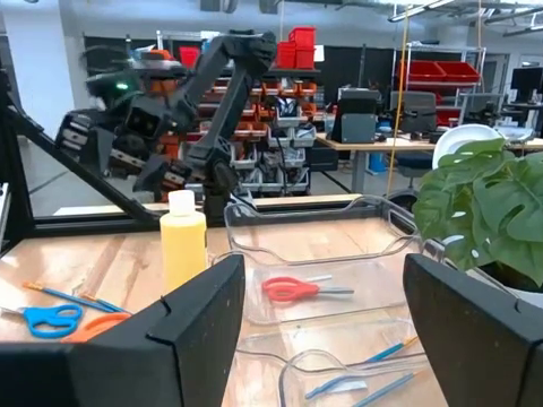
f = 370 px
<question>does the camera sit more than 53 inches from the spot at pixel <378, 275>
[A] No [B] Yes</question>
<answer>[A] No</answer>
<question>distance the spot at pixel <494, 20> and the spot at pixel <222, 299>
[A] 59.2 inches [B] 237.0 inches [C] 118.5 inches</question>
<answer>[B] 237.0 inches</answer>
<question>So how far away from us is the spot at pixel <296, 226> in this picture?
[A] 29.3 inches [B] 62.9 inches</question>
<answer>[A] 29.3 inches</answer>
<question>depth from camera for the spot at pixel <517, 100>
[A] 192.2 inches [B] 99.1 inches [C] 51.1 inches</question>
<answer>[A] 192.2 inches</answer>
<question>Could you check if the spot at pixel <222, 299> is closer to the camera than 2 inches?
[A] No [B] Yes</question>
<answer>[A] No</answer>
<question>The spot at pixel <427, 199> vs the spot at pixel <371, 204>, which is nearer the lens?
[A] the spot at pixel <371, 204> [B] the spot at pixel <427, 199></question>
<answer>[B] the spot at pixel <427, 199></answer>
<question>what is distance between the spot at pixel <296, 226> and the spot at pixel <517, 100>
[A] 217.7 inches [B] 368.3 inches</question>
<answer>[A] 217.7 inches</answer>
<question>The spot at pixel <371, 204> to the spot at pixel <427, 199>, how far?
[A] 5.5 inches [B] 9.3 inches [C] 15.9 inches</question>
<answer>[C] 15.9 inches</answer>
